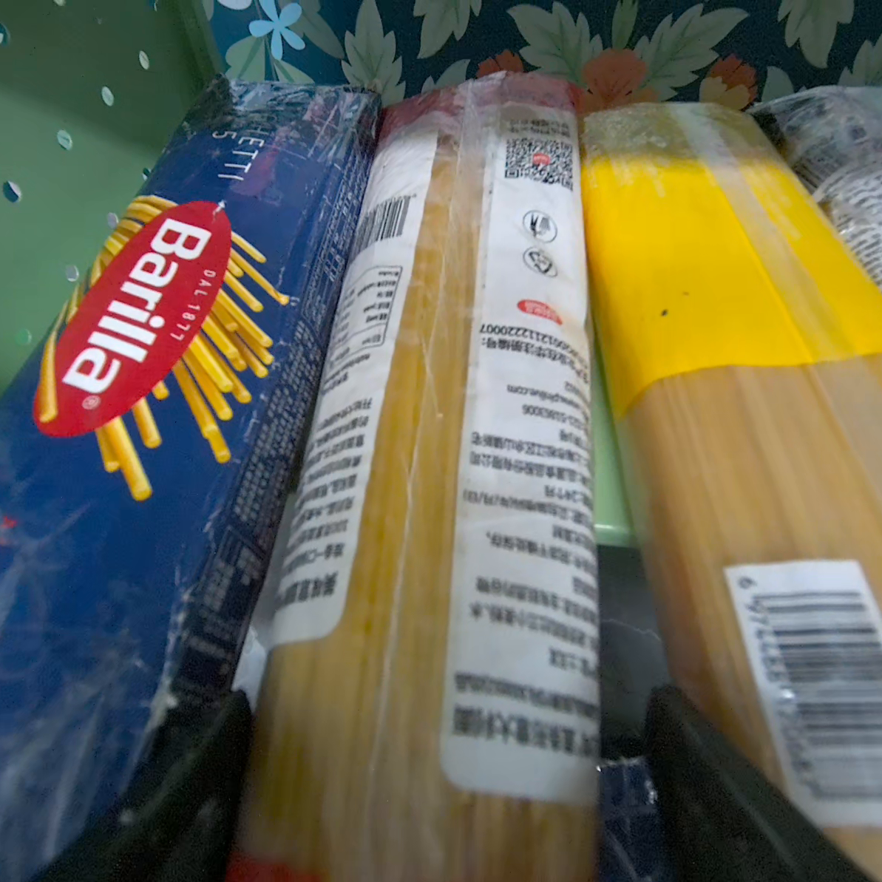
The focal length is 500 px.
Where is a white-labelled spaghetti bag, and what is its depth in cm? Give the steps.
Position in the image: (420, 429)
Opposite edges: (300, 479), (593, 488)
Apparent size = √((593 − 300)² + (488 − 479)²) = 293 px
Real size ≈ 6.6 cm
Depth = focal length × real size ÷ apparent size = 500 × 6.6 ÷ 293 = 11.3 cm
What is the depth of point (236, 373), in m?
0.122
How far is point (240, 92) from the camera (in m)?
0.197
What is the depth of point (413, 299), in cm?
13.2
